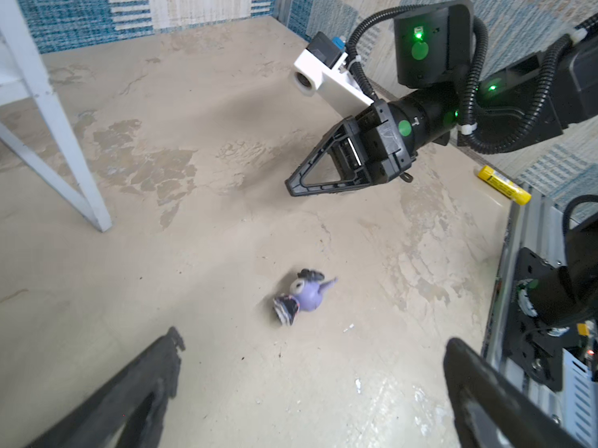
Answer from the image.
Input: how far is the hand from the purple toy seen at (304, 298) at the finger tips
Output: around 18.3 centimetres
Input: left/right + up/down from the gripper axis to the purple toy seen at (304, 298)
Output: 0.5 centimetres left, 11.8 centimetres down
